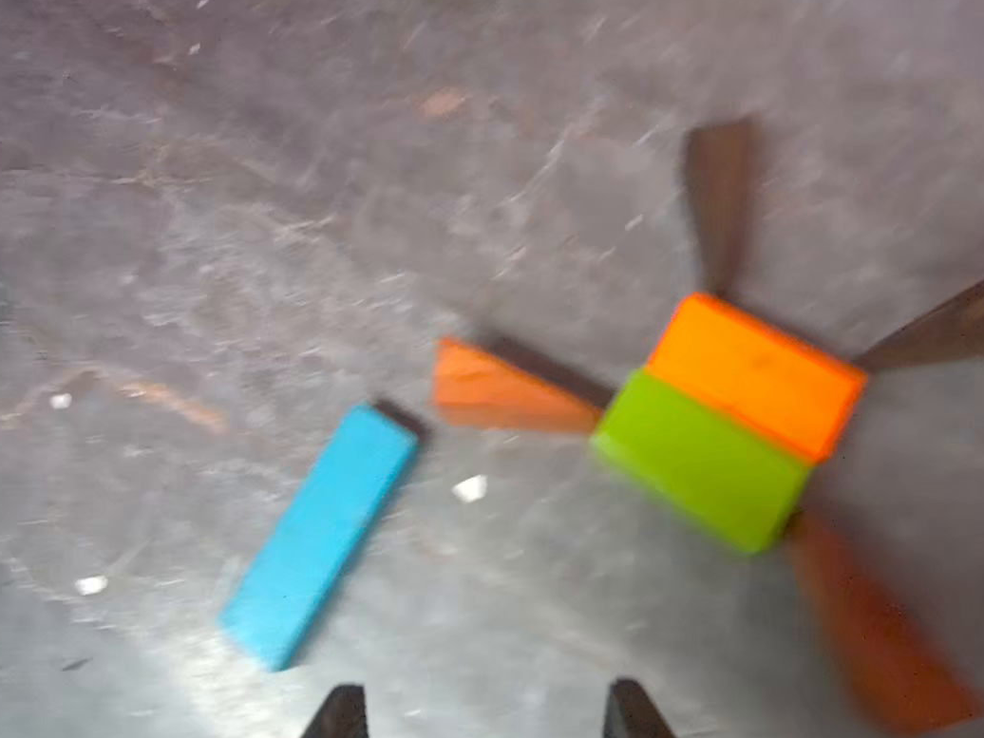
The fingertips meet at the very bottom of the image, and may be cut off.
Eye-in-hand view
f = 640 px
* **the green block located at (669, 440) from gripper fingertips:** 13 cm
* **approach-axis distance from the fingertips to the blue bar located at (320, 531):** 12 cm
* **the blue bar located at (320, 531) left/right of gripper:** left
